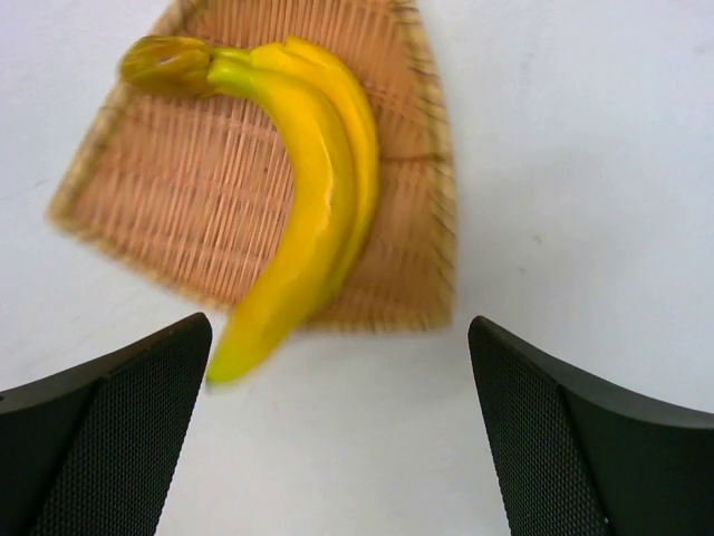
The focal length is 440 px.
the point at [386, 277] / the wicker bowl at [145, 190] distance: 16 cm
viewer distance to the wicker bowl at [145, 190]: 27 cm
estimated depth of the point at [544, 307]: 30 cm
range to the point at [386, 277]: 27 cm
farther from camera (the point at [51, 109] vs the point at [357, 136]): the point at [51, 109]
